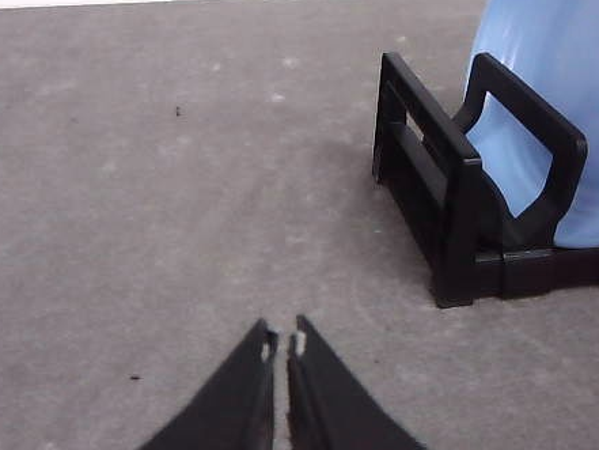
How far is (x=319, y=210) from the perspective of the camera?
1.162 feet

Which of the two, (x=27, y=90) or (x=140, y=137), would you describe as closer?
(x=140, y=137)

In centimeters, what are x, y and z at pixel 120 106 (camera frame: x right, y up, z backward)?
(-13.7, 9.0, -46.2)

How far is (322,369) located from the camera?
0.102 meters

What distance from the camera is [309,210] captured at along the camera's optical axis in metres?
0.354

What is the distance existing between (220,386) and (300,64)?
1.509 feet

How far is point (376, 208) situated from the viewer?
1.166 ft

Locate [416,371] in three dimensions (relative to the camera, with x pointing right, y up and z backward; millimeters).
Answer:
(48, -60, -261)

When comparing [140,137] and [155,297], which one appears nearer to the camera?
[155,297]

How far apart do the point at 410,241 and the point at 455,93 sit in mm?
193

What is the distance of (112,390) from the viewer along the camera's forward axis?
9.97 inches

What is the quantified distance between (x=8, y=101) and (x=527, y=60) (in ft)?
1.233

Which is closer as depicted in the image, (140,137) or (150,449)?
(150,449)

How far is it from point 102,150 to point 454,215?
251mm

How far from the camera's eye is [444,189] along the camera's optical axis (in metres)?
0.288

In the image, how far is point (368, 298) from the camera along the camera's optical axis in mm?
296

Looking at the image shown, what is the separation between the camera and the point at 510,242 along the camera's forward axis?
0.284m
